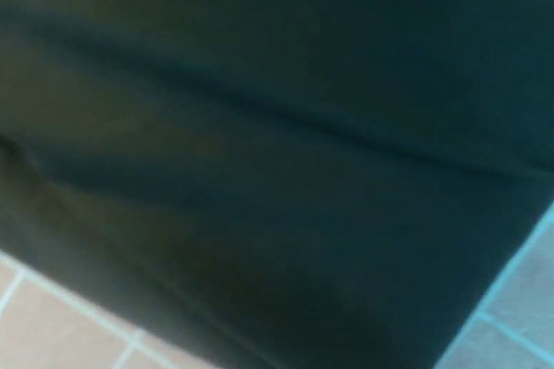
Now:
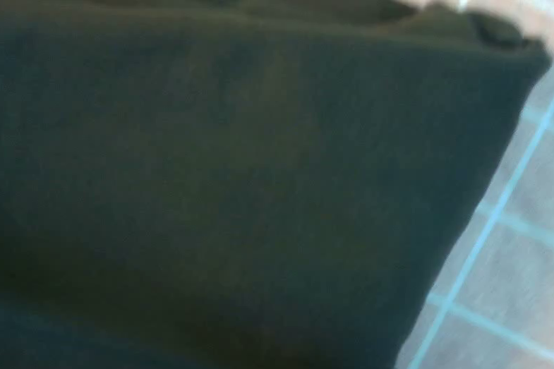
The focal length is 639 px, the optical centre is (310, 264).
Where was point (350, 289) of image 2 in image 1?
[549, 55]
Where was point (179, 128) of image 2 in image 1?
out of view
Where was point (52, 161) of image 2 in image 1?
out of view
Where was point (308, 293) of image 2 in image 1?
[494, 55]
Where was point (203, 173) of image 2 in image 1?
out of view
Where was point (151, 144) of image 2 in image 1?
out of view
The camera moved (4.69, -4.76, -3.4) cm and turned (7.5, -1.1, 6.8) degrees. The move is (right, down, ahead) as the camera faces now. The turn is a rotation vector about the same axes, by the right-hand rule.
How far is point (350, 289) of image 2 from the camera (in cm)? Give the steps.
Match in image 1: (549, 55)
Lens distortion: small
With the camera's turn undone = (549, 55) rotated by (-7.5, 1.1, -6.8) degrees = (533, 117)
Parallax in x = 533 - 350 = 183 px
Pixels from centre = 533 - 310 = 223 px
Depth = (focal length * move right - pixels from centre * move ahead) / parallax = (639 * 4.69 - 223 * (-3.4)) / 183 = (2996.91 - (-758.2)) / 183 = 3755.11 / 183 = 20.5 cm
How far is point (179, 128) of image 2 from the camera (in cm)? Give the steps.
Match in image 1: out of view, so can't triangulate
Depth ~ 21.9 cm
